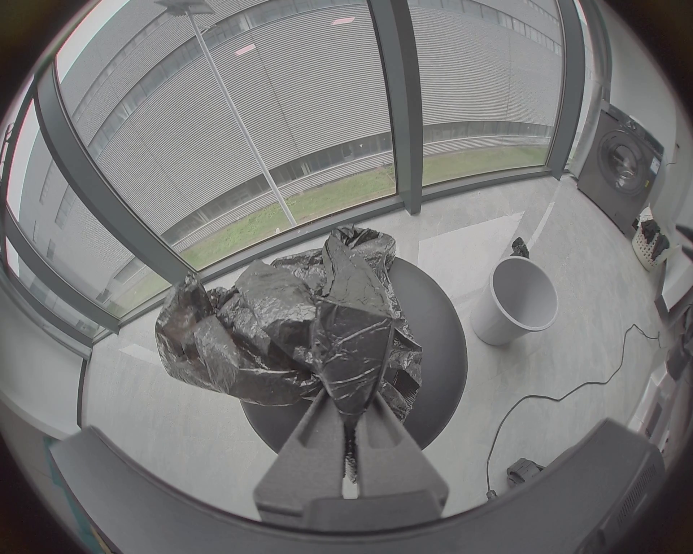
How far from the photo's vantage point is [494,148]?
80.3cm

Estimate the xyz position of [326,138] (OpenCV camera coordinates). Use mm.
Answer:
(-87, -583, 672)

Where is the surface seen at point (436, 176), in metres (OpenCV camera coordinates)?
(0.506, -0.569, 0.910)

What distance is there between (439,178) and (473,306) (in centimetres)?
74.4

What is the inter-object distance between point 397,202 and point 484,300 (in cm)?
67.1

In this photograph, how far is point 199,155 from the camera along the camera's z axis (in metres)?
0.555

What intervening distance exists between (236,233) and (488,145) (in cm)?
153.0

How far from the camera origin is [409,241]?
82.4cm

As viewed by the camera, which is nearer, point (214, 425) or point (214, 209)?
point (214, 425)

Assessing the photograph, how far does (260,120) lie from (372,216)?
683 mm

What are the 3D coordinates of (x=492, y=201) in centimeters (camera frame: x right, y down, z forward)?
(85.7, -44.6, 87.8)

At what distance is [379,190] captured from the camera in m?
0.946

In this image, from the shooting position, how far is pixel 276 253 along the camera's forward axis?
98.2 cm

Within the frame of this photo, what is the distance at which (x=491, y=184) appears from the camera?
92.1 cm

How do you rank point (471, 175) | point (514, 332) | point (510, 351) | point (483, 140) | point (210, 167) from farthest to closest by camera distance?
point (471, 175), point (483, 140), point (210, 167), point (510, 351), point (514, 332)

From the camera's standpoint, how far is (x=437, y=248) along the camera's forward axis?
30.41 inches

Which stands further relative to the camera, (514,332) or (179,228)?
(179,228)

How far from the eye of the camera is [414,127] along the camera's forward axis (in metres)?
0.596

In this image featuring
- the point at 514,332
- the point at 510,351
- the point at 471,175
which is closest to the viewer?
the point at 514,332

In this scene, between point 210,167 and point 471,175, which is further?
point 471,175

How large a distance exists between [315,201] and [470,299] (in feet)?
2.731

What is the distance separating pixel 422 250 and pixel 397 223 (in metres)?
0.208

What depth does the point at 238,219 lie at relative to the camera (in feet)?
2.776
